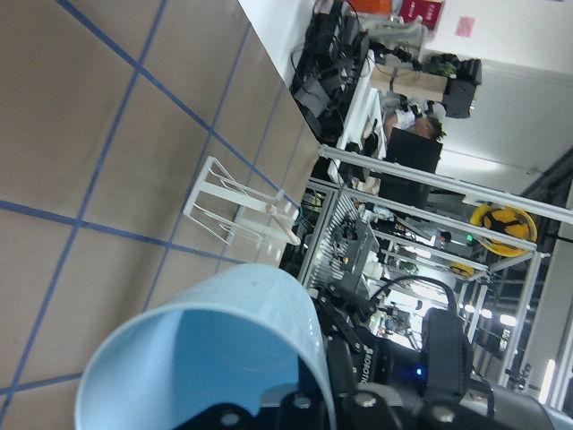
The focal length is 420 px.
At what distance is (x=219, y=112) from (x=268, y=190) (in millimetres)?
391

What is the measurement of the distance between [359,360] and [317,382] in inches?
12.84

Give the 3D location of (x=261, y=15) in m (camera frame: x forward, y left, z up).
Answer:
(1.084, 0.071, 0.525)

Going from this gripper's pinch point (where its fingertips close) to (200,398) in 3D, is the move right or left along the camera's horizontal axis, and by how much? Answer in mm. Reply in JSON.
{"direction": "left", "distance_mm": 52}

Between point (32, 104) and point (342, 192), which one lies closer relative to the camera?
point (32, 104)

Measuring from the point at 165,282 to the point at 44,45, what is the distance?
1.633 feet

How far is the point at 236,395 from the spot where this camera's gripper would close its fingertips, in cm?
5.9

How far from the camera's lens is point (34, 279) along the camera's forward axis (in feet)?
1.80

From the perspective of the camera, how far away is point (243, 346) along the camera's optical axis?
213 millimetres

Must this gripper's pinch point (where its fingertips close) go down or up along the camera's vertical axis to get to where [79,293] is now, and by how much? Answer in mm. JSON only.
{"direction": "down", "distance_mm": 59}

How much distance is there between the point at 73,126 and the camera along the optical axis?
533 mm

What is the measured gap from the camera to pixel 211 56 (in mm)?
758

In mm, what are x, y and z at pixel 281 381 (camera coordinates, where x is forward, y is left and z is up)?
(205, 4, -81)

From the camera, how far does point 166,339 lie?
18.3cm

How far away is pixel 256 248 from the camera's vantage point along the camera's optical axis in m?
1.24

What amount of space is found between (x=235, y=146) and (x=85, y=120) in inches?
16.49

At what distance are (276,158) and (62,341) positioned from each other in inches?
28.46

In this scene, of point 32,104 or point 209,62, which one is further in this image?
point 209,62

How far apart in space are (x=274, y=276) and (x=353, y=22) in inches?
55.34

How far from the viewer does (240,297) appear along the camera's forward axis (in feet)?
0.48

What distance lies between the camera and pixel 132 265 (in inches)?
28.70

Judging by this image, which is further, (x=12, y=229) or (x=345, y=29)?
(x=345, y=29)

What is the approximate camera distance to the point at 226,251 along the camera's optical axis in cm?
106.1

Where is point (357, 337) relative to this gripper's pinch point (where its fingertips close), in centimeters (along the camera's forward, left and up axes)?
(28.1, -6.0, -7.1)

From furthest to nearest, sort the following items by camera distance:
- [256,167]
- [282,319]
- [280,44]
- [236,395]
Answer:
[280,44] → [256,167] → [236,395] → [282,319]

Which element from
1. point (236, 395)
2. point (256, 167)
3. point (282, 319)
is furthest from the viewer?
point (256, 167)

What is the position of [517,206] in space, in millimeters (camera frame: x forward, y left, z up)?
(1336, -734, 33)
